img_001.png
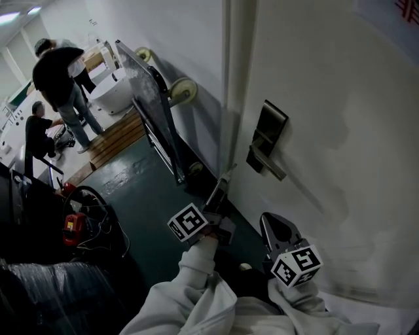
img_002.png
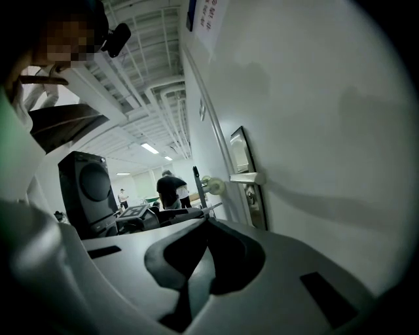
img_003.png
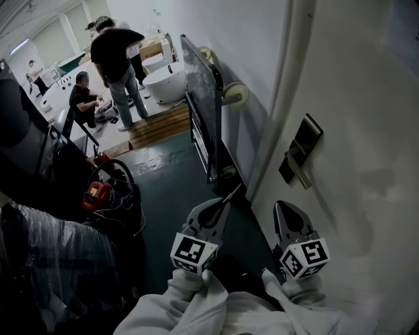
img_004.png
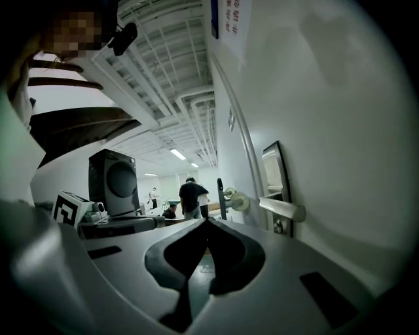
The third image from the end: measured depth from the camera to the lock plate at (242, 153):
0.268m.
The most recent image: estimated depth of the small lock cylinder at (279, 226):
0.198m.
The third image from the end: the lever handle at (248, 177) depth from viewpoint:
0.173m.
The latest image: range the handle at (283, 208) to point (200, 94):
1.570m.
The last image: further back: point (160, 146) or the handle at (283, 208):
Point (160, 146).
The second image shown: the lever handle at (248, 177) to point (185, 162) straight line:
5.248m.
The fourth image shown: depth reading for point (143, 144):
2.566m.
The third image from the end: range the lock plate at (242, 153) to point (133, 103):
1.723m.
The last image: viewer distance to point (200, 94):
1.195m.
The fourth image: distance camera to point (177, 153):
3.188m.
